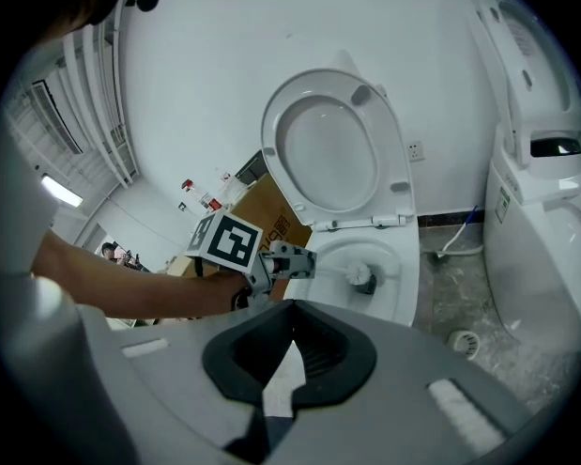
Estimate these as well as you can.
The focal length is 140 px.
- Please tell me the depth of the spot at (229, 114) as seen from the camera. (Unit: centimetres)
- 58.4 centimetres
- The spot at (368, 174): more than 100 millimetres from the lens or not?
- yes
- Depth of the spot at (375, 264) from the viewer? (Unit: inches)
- 16.4 inches
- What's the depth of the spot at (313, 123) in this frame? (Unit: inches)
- 10.5 inches
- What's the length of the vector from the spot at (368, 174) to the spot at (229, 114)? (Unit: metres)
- 0.760 metres
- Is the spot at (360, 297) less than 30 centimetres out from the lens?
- no
